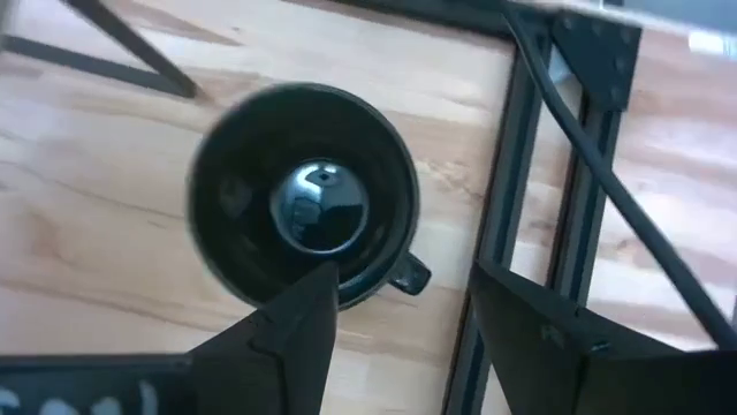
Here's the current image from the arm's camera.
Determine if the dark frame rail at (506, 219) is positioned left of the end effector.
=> No.
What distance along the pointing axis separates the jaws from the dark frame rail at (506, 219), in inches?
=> 6 in.
